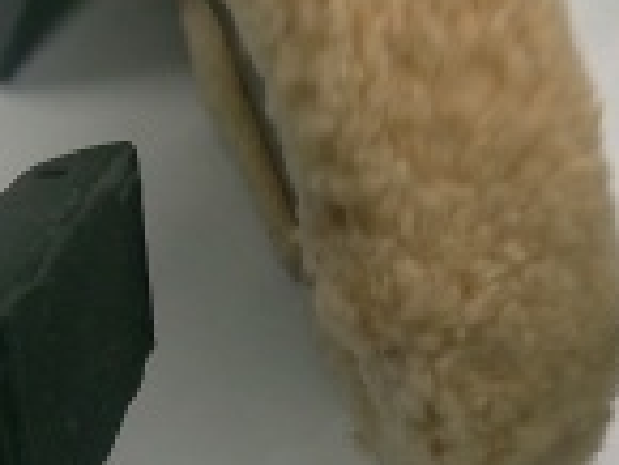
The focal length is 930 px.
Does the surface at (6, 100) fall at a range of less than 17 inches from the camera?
Yes.

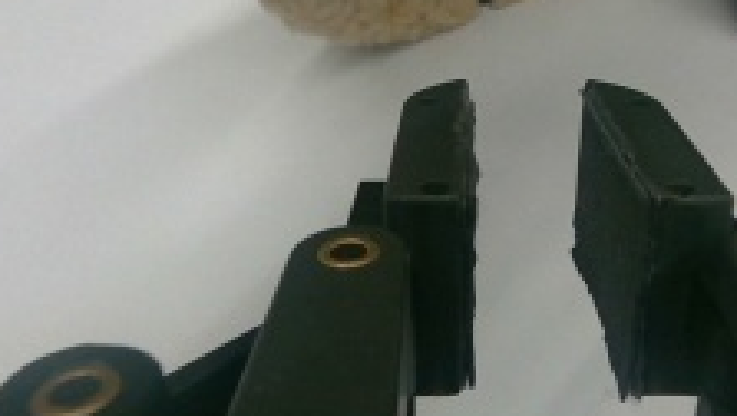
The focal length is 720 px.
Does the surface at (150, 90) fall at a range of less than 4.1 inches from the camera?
No.

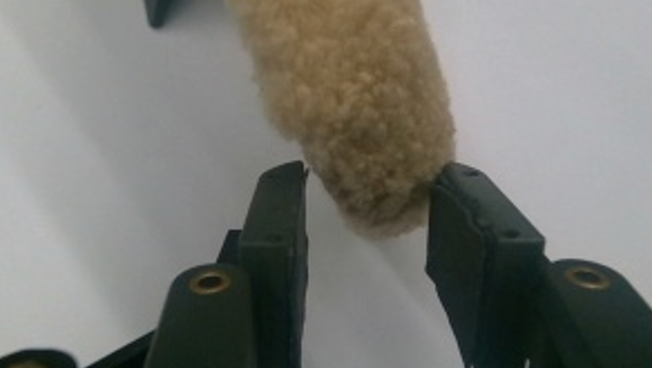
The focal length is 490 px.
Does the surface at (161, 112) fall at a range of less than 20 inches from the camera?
Yes.

